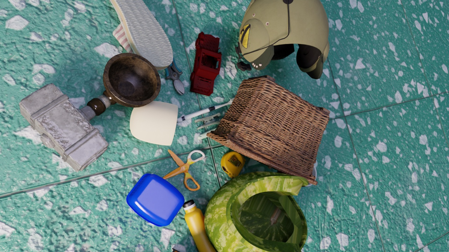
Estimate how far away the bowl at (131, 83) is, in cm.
69.9
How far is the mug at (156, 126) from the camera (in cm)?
75.2
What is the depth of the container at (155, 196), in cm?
73.1
